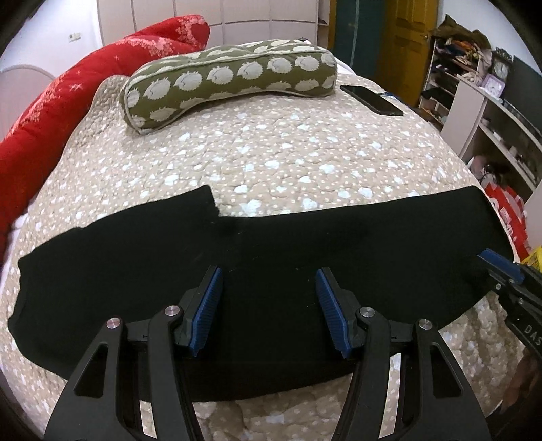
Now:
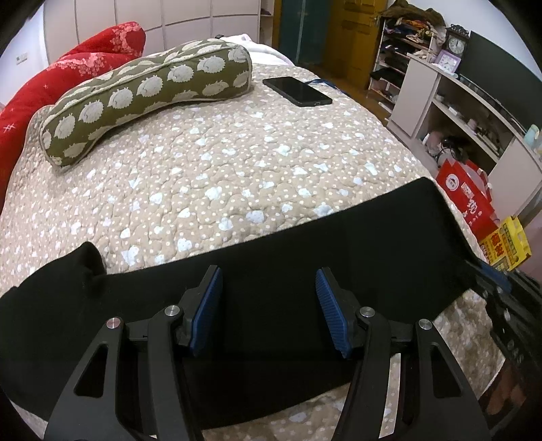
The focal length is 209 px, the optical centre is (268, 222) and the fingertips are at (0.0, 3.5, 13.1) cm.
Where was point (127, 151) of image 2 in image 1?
[225, 123]
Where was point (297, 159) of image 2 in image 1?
[389, 155]
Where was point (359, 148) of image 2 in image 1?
[432, 155]
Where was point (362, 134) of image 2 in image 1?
[432, 144]
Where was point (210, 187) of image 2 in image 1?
[323, 163]
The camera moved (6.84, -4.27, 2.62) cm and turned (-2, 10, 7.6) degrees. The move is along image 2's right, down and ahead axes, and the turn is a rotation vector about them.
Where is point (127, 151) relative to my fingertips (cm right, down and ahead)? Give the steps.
Match in image 1: (225, 123)
Lens distortion: too large to triangulate
Depth ≈ 23.0 cm
Right of the camera ≈ -19.6 cm
Down from the camera ≈ -9.8 cm
Offset = (right, down, depth) - fingertips = (-19.6, -9.8, 23.0) - (0.0, 3.5, 13.1) = (-19.6, -13.3, 9.9) cm
Between the fingers? no
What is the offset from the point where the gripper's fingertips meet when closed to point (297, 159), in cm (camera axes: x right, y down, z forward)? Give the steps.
Match in image 1: (389, 155)
Lens distortion: too large to triangulate
Depth ≈ 21.7 cm
Right of the camera ≈ 3.2 cm
Down from the camera ≈ -6.8 cm
Offset = (right, down, depth) - fingertips = (3.2, -6.8, 21.7) - (0.0, 3.5, 13.1) = (3.2, -10.3, 8.6) cm
Between the fingers? no
